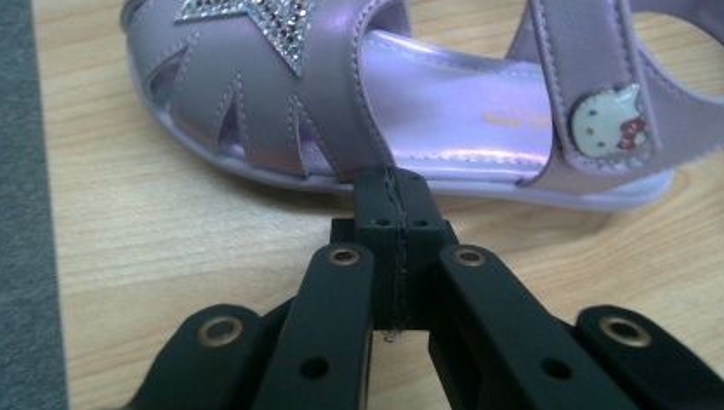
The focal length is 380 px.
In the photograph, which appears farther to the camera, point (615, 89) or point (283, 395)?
point (615, 89)

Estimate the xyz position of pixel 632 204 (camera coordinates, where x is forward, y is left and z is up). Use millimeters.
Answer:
(131, -95, 0)

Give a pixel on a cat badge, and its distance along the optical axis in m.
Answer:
(608,122), 0.095 m

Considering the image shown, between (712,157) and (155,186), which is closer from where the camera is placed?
(155,186)

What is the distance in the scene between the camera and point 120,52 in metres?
0.12

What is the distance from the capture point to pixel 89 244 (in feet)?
0.35

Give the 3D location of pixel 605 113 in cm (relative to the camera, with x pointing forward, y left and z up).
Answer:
(9.4, -6.1, 2.3)

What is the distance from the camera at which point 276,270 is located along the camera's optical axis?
112 millimetres

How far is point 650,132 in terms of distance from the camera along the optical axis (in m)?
0.10

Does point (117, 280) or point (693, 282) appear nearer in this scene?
point (117, 280)

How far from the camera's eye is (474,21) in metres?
0.15

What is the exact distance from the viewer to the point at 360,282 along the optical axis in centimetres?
6.8

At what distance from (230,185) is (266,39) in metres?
0.05

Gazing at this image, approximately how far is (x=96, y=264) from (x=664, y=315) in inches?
7.22

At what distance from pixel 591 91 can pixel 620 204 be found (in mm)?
57

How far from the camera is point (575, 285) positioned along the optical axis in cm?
12.8

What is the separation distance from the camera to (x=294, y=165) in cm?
10.7

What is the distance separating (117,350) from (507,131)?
5.20 inches
